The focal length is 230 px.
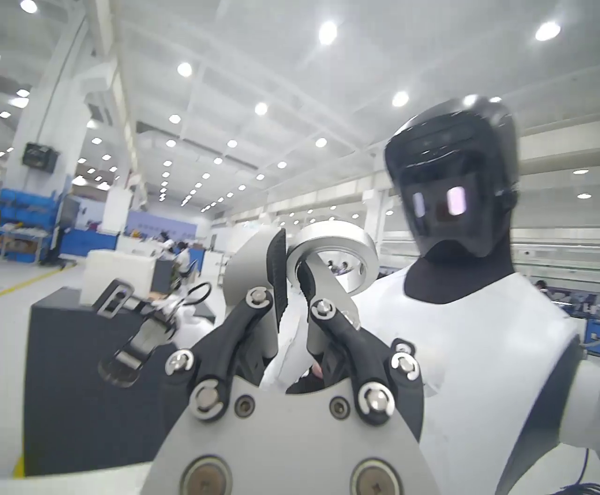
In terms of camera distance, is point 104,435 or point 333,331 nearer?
point 333,331

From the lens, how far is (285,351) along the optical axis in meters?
0.57

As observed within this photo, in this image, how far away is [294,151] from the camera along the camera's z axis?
5.76 metres

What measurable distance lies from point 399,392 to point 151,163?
8617 mm

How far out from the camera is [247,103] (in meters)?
4.49

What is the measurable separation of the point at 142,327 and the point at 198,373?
0.43m

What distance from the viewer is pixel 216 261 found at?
6.67m

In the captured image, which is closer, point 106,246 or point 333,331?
point 333,331

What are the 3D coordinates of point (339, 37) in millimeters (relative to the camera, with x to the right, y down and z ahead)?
(663, -2977, 2956)

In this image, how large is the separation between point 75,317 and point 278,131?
17.337 feet

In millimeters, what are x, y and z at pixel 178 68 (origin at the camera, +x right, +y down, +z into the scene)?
(-2102, -3375, 3932)

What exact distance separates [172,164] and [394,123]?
645.6 centimetres

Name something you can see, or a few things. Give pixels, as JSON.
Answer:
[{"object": "silver metal ring", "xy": [334, 243]}]

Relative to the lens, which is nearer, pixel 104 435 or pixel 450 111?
pixel 450 111

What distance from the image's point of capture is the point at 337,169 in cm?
609.2

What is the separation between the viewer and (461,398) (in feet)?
0.70

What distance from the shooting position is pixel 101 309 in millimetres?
383

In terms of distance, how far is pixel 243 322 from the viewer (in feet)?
0.26
